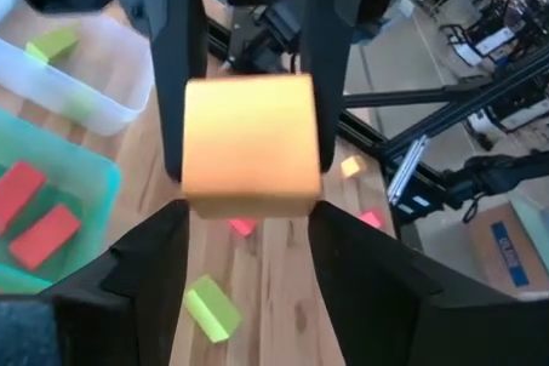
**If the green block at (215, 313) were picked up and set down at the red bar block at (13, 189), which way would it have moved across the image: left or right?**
left

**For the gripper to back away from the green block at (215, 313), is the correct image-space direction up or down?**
up

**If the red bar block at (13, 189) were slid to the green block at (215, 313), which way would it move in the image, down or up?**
down

